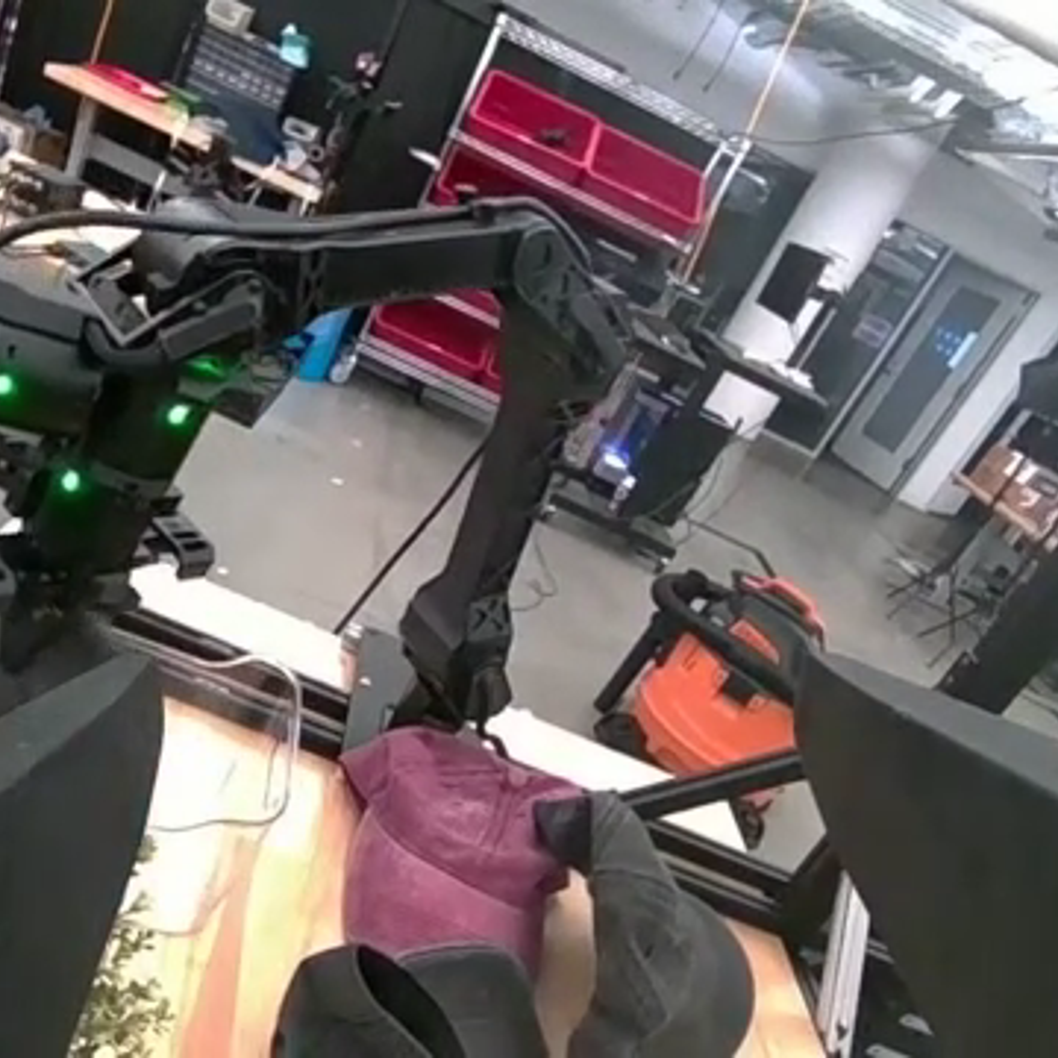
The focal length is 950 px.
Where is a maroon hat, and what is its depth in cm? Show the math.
Location: (456, 877)
Endpoints: (356, 835), (557, 861)
Span in the image = sqrt((557 - 356)^2 + (861 - 835)^2) = 203 px
Physical span ≈ 14.4 cm
Depth = focal length * physical span / span in the image = 950 * 14.4 / 203 = 67.4 cm
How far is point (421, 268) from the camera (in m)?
0.510
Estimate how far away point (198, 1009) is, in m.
0.535
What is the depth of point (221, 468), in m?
3.392
